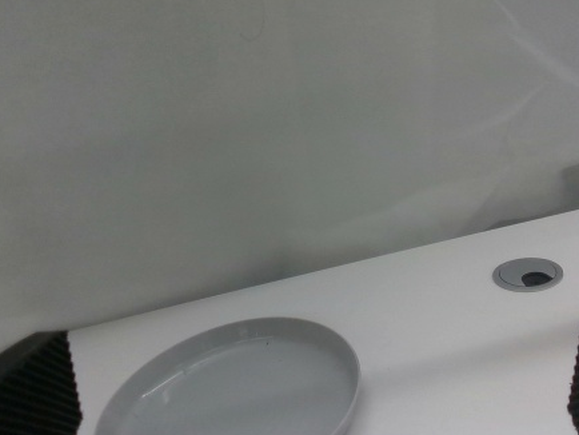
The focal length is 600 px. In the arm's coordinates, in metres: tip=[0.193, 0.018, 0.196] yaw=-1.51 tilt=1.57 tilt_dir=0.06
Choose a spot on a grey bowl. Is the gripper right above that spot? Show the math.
Grey bowl: at (232, 383)
Spot straight below the gripper: below the picture
Error right in the picture: about -0.095 m
Error up in the picture: about 0.285 m
Picture right, in the arm's axes = (cos(yaw), sin(yaw)) = (cos(-1.51), sin(-1.51)) = (0.061, -0.998)
Picture up, in the arm's axes = (-sin(yaw), cos(yaw)) = (0.998, 0.061)
Move = error right * picture right + error up * picture up = -0.095 * (0.061, -0.998) + 0.285 * (0.998, 0.061) = (0.279, 0.112) m
Goal = tip + move = (0.193, 0.018) + (0.279, 0.112) = (0.472, 0.130) m
Length of the move = sqrt(0.279^2 + 0.112^2) = 0.301 m
Lined up (within 0.02 m)? 0.301 >= 0.02, so no
